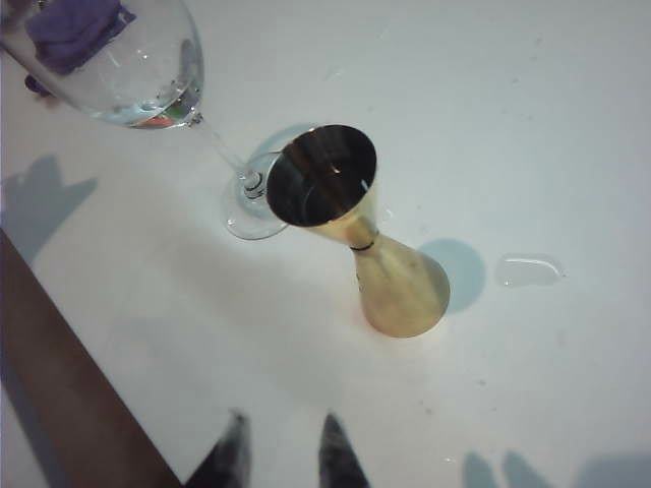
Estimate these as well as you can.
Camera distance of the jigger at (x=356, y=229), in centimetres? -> 17.2
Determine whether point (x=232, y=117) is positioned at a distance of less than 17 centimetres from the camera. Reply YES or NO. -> NO
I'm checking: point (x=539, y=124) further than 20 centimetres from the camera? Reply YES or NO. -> YES
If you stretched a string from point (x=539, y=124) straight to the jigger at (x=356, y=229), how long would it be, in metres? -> 0.171
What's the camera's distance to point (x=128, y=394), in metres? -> 0.311
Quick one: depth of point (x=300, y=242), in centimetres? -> 31.0
